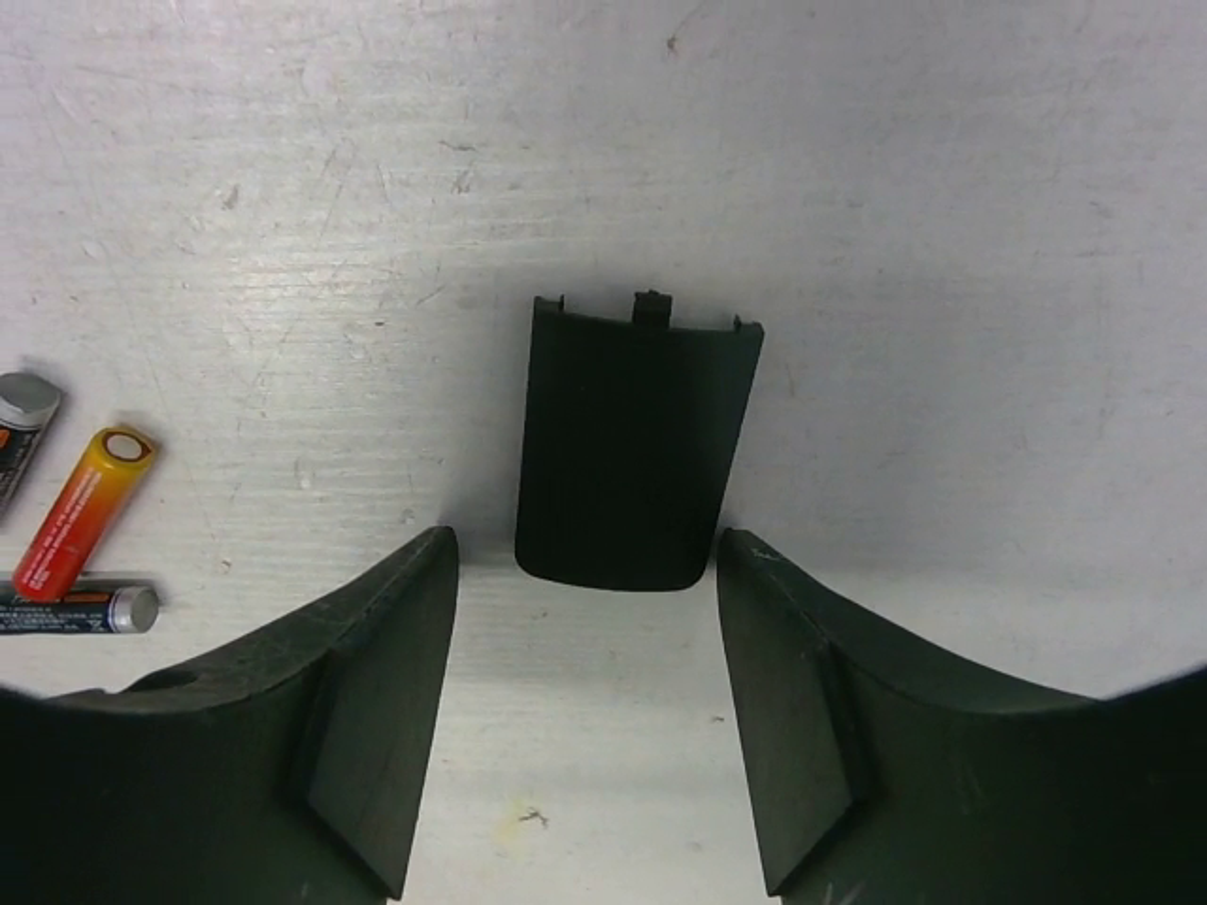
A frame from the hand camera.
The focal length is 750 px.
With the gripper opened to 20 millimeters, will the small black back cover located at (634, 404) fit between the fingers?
no
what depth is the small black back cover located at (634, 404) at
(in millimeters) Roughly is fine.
126 millimeters
